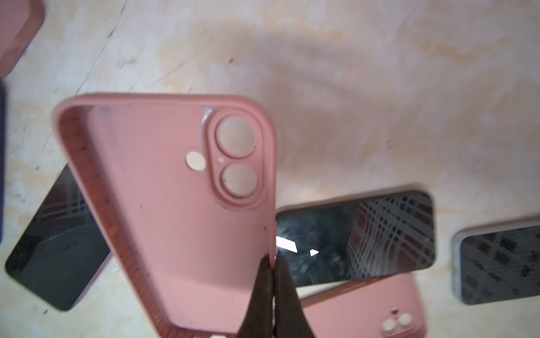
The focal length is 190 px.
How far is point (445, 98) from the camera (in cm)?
16.6
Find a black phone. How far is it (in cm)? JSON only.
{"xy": [355, 237], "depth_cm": 17.6}
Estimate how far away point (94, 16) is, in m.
0.15
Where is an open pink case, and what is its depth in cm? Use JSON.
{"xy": [175, 205], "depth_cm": 9.2}
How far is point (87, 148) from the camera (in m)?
0.08
